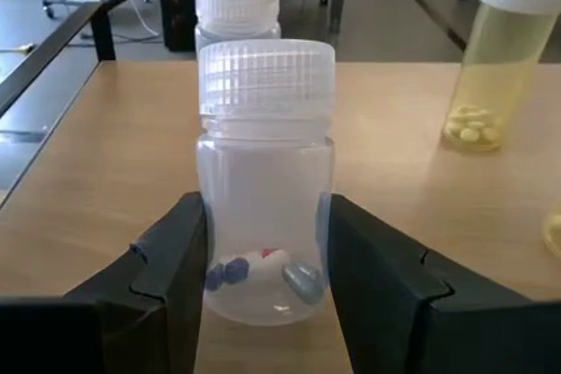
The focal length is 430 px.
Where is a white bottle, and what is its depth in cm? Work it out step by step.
Pixel: (237, 0)
Opposite edges: (195, 5), (279, 3)
Size in the image = sqrt((279 - 195)**2 + (5 - 3)**2) = 84 px
Real size ~ 3.1 cm
Distance = focal length * real size / size in the image = 430 * 3.1 / 84 = 15.9 cm
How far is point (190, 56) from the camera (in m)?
2.594
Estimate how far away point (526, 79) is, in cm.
15.1
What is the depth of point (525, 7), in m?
0.132
